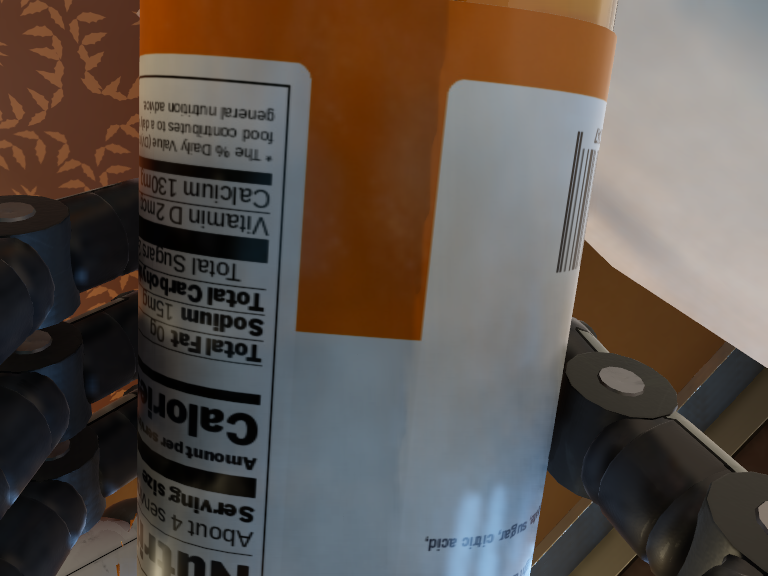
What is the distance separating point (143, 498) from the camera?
106 mm

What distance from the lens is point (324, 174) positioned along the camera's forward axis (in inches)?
3.39

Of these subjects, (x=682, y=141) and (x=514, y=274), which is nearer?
(x=514, y=274)

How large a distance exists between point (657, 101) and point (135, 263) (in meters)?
0.192

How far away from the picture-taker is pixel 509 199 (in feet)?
0.292

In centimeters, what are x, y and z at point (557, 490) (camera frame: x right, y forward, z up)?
(29.7, 110.9, -34.6)

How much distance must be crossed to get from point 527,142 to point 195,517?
74 mm

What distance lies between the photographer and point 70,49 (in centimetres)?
169.6

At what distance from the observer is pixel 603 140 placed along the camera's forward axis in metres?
0.321

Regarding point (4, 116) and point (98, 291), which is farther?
point (98, 291)

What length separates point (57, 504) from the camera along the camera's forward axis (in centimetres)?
11.0

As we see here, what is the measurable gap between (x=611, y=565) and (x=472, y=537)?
3.325ft

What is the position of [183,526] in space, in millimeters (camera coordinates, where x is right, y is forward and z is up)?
(-31, 100, -37)

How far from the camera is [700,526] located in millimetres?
89

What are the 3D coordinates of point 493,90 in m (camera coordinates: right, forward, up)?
(0.014, 0.085, 0.026)

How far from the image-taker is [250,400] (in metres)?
0.093

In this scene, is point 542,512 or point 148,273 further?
point 542,512

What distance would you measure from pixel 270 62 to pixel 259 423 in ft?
0.164

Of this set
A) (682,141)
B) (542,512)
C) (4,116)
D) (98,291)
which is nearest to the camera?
(682,141)

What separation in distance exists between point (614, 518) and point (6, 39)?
1.935 meters

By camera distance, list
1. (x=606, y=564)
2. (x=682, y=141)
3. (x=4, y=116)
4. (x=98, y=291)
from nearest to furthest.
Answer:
(x=682, y=141) < (x=606, y=564) < (x=4, y=116) < (x=98, y=291)

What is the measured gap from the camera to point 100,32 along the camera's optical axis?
5.593 feet
